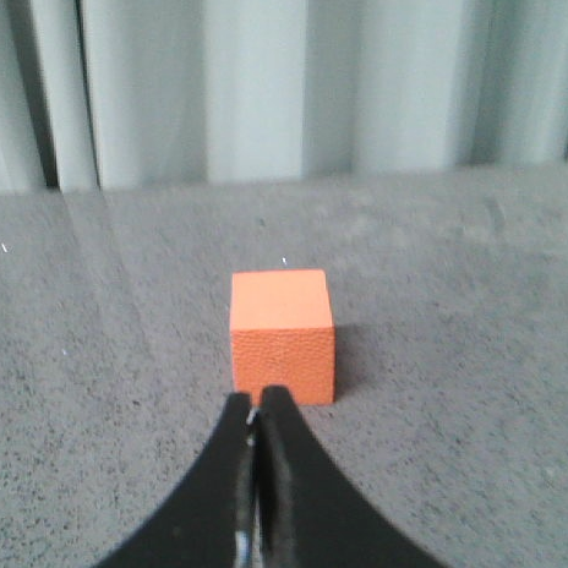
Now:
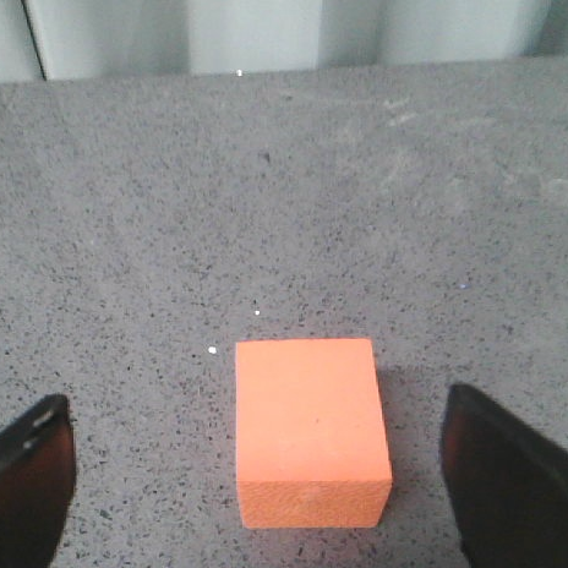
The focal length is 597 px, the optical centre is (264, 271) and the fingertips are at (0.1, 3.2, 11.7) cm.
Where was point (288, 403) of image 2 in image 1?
[265, 297]
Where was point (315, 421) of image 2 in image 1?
[283, 304]
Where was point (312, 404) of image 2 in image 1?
[281, 297]
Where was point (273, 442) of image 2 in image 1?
[254, 313]
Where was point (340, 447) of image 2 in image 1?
[299, 314]
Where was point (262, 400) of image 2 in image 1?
[247, 296]
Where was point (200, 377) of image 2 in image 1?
[207, 333]
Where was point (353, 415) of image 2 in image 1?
[307, 301]
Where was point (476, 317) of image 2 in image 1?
[412, 298]
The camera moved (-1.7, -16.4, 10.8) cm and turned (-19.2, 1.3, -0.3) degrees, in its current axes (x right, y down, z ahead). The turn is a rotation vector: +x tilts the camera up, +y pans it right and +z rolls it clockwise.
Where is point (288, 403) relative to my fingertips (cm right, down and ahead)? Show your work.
Match in image 1: (265, 297)
Lens distortion: small
With the camera's turn undone = (265, 297) rotated by (19.2, -1.3, 0.3) degrees = (251, 92)
Parallax in y = 92 - 403 = -311 px
Pixels from centre = 92 - 271 = -179 px
Depth = (focal length × move down - pixels from centre × move ahead) / parallax = (597 × (-16.4) - (-179) × 10.8) / (-311) = (-9790.8 - (-1933.2)) / (-311) = -7857.6 / (-311) = 25.3 cm
Right of the camera = (x - centre x) × depth / focal length = (288 - 264) × 25.3 / 597 = 1.0 cm
Down from the camera = (y - centre y) × depth / focal length = (403 - 271) × 25.3 / 597 = 5.6 cm
Offset = (right, down, depth) - fingertips = (1.0, 5.6, 25.3) - (0.1, 3.2, 11.7) = (0.9, 2.4, 13.6) cm
Between the fingers? no
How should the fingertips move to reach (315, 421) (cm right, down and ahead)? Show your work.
Match in image 1: (283, 304)
Lens distortion: small
With the camera's turn undone = (283, 304) rotated by (19.2, -1.3, 0.3) degrees = (270, 99)
Parallax in y = 99 - 421 = -322 px
Pixels from centre = 99 - 271 = -172 px
Depth = (focal length × move down - pixels from centre × move ahead) / parallax = (597 × (-16.4) - (-172) × 10.8) / (-322) = (-9790.8 - (-1857.6)) / (-322) = -7933.2 / (-322) = 24.6 cm
Right of the camera = (x - centre x) × depth / focal length = (315 - 264) × 24.6 / 597 = 2.1 cm
Down from the camera = (y - centre y) × depth / focal length = (421 - 271) × 24.6 / 597 = 6.2 cm
Offset = (right, down, depth) - fingertips = (2.1, 6.2, 24.6) - (0.1, 3.2, 11.7) = (2.0, 3.0, 12.9) cm
Between the fingers? no
